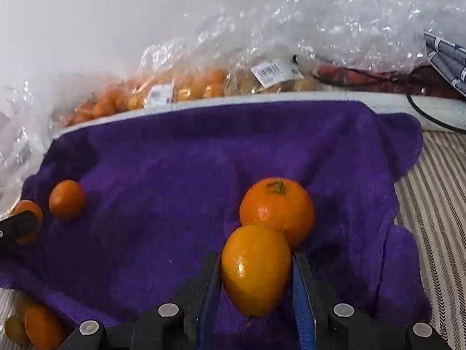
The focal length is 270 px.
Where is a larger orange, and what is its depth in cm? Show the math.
Pixel: (278, 207)
Opposite edges: (246, 192), (314, 224)
Size in the image = sqrt((314 - 246)^2 + (224 - 192)^2) = 75 px
Actual size ≈ 4.2 cm
Distance from the camera = focal length * actual size / size in the image = 270 * 4.2 / 75 = 15.1 cm
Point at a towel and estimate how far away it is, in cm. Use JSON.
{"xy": [165, 192], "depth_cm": 21.6}
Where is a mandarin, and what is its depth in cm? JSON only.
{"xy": [66, 199], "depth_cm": 20.3}
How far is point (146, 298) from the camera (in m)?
0.150
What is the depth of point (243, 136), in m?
0.240
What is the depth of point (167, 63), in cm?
34.7
